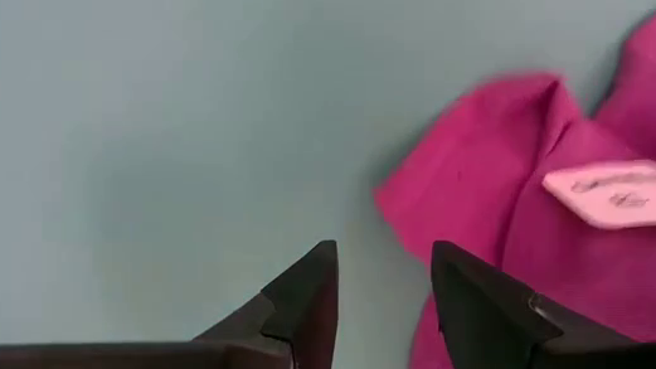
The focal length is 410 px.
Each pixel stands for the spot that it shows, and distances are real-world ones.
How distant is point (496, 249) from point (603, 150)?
0.230 feet

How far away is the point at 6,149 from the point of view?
4.53 inches

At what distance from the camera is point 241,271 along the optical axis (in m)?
0.141

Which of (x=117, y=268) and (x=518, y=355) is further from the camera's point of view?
(x=117, y=268)

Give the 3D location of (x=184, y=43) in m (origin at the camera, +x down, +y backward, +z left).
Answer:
(-0.041, -0.122, 0.042)

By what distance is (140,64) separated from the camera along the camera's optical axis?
120 mm

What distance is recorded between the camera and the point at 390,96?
5.62 inches

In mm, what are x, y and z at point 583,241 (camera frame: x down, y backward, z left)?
(25, -175, -114)

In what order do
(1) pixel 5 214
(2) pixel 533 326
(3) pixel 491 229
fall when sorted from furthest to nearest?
(3) pixel 491 229 > (1) pixel 5 214 > (2) pixel 533 326

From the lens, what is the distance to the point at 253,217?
5.43 inches

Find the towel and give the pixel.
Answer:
[594, 249]

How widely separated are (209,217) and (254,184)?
1.8cm

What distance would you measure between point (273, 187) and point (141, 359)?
0.103 meters

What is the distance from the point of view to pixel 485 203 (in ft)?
0.609

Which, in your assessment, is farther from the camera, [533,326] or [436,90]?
[436,90]

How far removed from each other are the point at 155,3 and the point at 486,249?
0.548ft

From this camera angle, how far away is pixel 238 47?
0.413ft

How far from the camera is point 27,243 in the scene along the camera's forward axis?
0.397 ft
